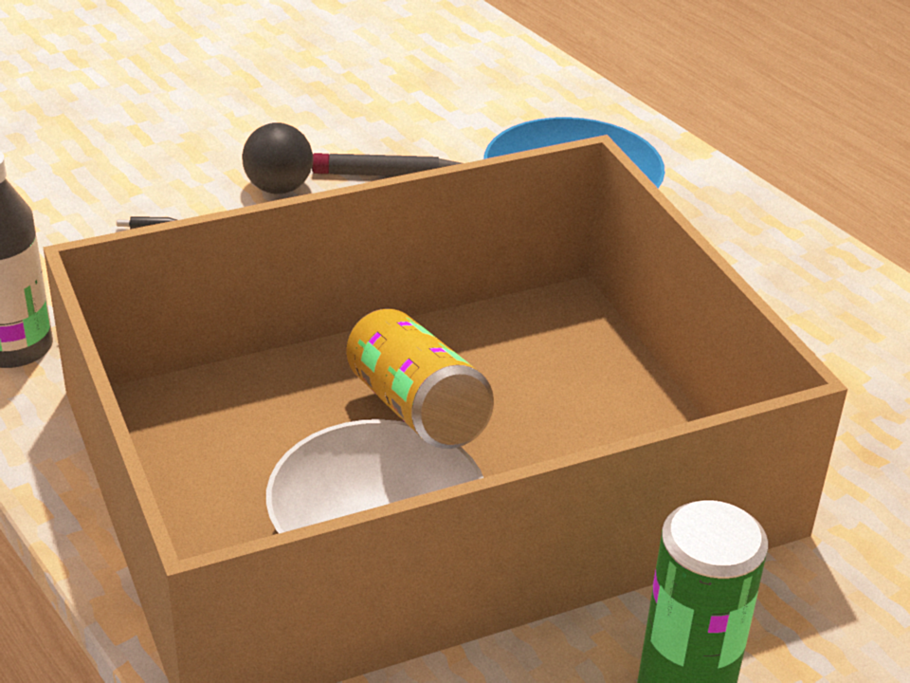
the ball at pixel 277,157 depth (from camera) (metres) = 1.213
closer to viewer the marker at pixel 375,164 vs the can at pixel 420,378 = can
depth to pixel 414,462 (metres) = 0.980
measured depth of pixel 522,324 (metres) = 1.124
z offset pixel 834,219 from pixel 264,645 (metres) = 2.028
d(the can at pixel 420,378, the marker at pixel 375,164) (metres) = 0.379
